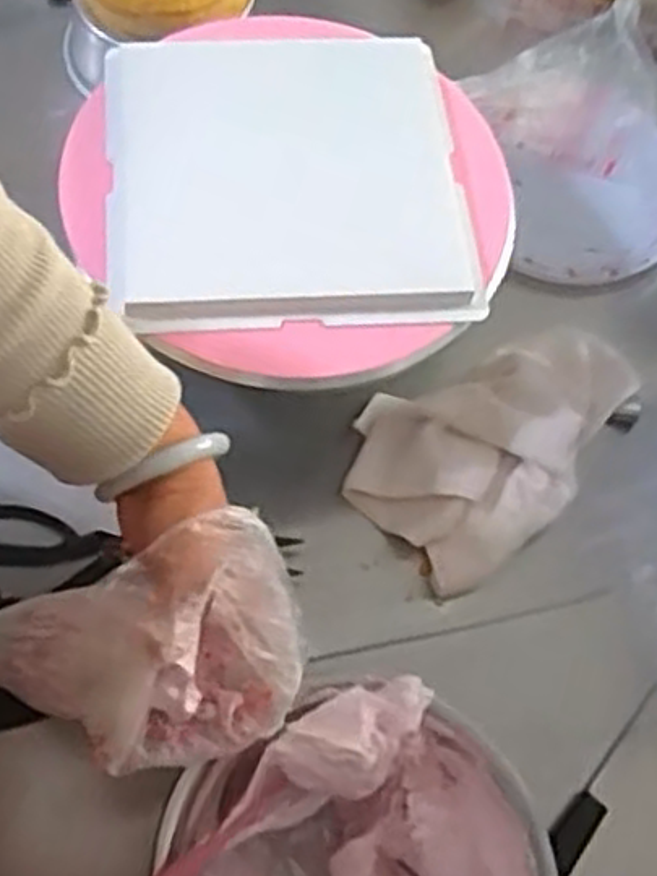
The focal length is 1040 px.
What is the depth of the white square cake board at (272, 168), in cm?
68.7
